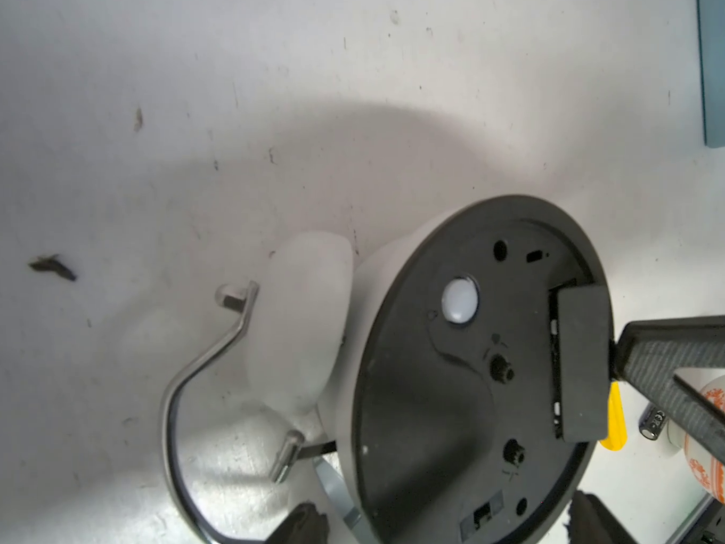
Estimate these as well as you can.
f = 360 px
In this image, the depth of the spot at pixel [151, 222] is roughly 114 millimetres.
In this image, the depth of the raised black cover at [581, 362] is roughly 119 millimetres.
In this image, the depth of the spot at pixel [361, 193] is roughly 146 millimetres.
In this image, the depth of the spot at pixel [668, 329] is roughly 106 millimetres.
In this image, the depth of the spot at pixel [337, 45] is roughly 139 millimetres.
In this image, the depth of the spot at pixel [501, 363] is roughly 114 millimetres.
